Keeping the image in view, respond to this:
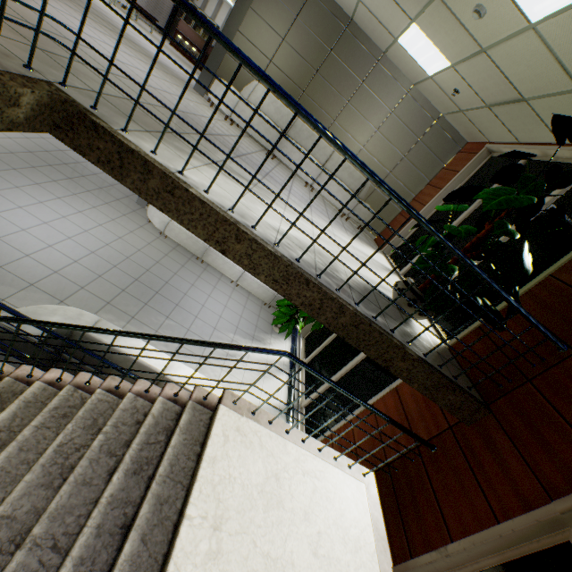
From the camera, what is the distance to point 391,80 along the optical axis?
680cm

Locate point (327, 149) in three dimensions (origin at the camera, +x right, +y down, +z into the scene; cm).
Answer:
(108, -353, 740)

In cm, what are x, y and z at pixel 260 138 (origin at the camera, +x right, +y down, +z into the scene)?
(-60, -347, 675)

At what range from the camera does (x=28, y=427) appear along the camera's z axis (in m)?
2.69

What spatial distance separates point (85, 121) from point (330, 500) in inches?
165

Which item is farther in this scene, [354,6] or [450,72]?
[354,6]

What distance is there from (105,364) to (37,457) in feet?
3.57

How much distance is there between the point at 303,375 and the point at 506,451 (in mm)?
5073

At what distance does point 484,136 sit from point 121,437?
845 centimetres

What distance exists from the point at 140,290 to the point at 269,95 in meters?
5.52

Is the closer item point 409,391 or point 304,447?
point 304,447

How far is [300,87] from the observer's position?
696 centimetres

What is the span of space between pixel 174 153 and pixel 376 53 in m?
6.48

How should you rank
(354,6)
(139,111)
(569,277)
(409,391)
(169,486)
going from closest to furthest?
(169,486) → (139,111) → (569,277) → (409,391) → (354,6)

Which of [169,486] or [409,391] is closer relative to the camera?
[169,486]

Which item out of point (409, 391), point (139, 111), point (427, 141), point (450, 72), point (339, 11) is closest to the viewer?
point (139, 111)

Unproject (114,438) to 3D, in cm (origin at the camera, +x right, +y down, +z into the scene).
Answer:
(-165, 147, 276)

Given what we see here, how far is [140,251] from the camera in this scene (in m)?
7.00

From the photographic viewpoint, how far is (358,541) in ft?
9.91

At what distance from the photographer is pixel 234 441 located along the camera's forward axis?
2941mm

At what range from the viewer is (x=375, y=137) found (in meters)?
7.35

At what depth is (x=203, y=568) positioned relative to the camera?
206cm

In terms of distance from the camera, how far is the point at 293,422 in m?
6.12
